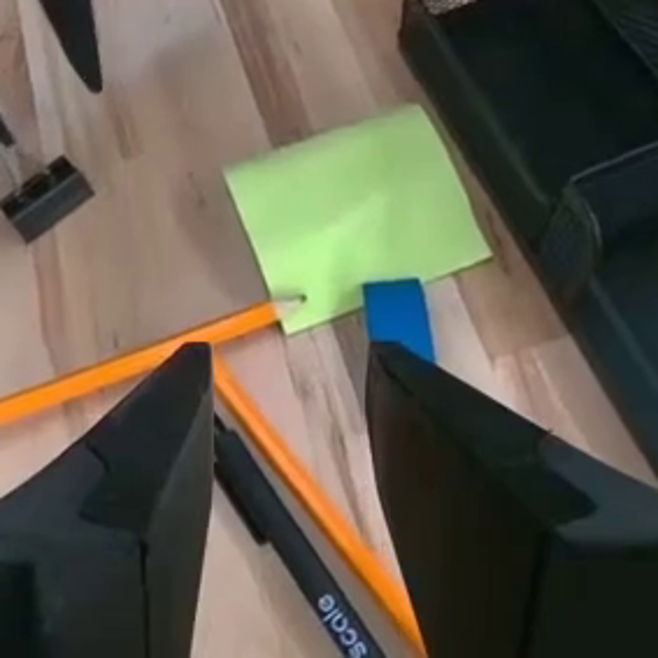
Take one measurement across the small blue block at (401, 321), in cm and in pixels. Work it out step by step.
Physical size: about 1.9 cm
Edges: (369, 327), (426, 318)
Apparent size = sqrt((426 - 369)^2 + (327 - 318)^2) = 58 px
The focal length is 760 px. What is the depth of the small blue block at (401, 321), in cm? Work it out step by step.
Depth = focal length * physical size / apparent size = 760 * 1.9 / 58 = 24.9 cm
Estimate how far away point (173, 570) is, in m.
0.07
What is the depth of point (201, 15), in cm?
32.5
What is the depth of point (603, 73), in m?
0.26
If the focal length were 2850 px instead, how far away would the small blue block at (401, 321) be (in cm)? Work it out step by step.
Depth = focal length * physical size / apparent size = 2850 * 1.9 / 58 = 93.4 cm
